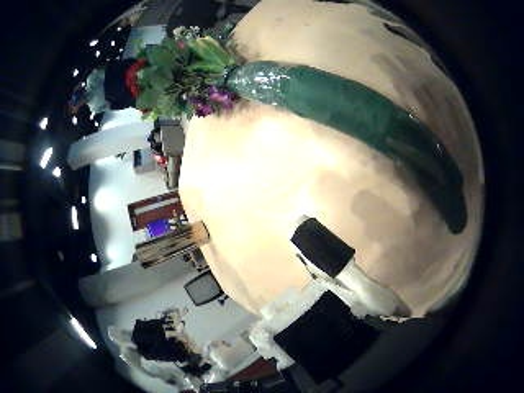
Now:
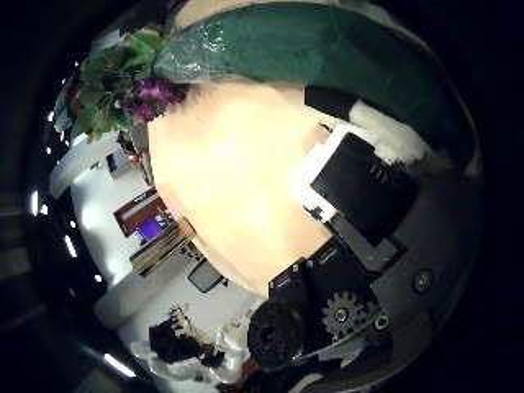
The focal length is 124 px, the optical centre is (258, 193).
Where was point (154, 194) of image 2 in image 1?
[172, 198]
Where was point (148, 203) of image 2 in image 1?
[164, 205]
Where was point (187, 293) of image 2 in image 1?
[180, 300]
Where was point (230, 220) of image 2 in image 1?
[255, 224]
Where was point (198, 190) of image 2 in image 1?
[229, 192]
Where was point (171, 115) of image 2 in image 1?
[215, 119]
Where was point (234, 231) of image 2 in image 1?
[257, 238]
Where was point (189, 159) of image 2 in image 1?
[227, 160]
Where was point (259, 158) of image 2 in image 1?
[303, 160]
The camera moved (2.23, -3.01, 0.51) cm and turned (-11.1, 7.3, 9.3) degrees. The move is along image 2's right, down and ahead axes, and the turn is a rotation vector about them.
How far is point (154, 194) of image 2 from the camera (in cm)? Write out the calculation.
Match in image 1: (172, 198)
Lens distortion: too large to triangulate
Estimated depth ~ 330.6 cm
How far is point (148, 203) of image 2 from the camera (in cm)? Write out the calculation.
Match in image 1: (164, 205)
Lens distortion: too large to triangulate
Estimated depth ~ 308.7 cm
